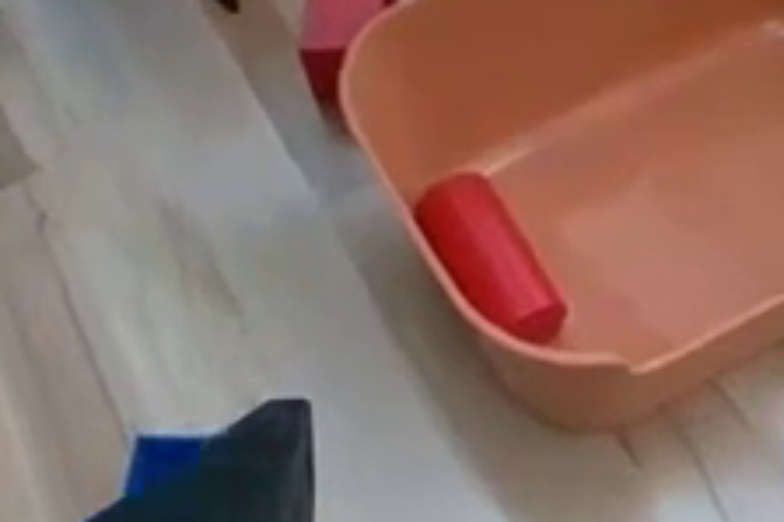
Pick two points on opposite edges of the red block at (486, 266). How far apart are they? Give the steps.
Real size ≈ 2.9 cm
Edge pixels: (455, 288), (527, 239)
Size in the image = √((527 − 455)² + (288 − 239)²) = 87 px
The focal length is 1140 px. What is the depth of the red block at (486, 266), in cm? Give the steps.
Distance from the camera = focal length × real size ÷ size in the image = 1140 × 2.9 ÷ 87 = 38.0 cm
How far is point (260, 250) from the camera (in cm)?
42.3
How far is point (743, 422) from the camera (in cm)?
35.9
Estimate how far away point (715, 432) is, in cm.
35.9
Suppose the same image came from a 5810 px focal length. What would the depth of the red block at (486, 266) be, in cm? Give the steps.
Distance from the camera = focal length × real size ÷ size in the image = 5810 × 2.9 ÷ 87 = 193.7 cm
